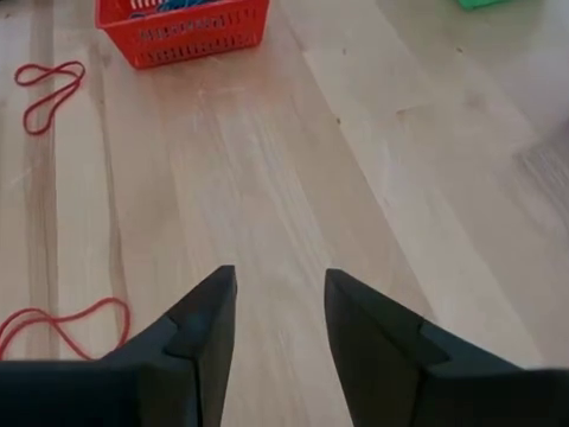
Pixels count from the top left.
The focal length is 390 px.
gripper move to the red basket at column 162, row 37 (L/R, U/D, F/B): 0.085 m left / 0.084 m up / 0.271 m forward.
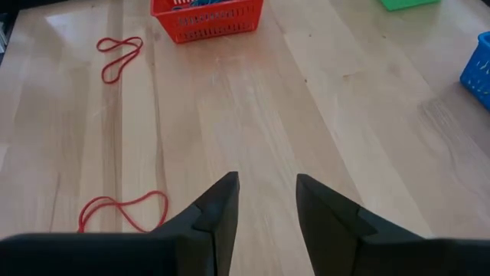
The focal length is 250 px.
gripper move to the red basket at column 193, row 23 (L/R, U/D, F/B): 0.083 m left / 0.085 m up / 0.271 m forward.
